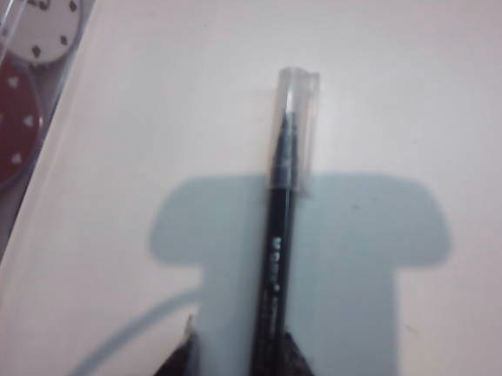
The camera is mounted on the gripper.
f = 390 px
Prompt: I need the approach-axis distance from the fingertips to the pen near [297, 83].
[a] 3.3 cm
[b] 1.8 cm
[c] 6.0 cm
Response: c

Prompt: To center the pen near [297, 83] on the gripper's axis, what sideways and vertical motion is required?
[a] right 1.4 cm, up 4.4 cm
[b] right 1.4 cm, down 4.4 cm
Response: a

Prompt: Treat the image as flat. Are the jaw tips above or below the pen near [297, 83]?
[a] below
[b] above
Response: a

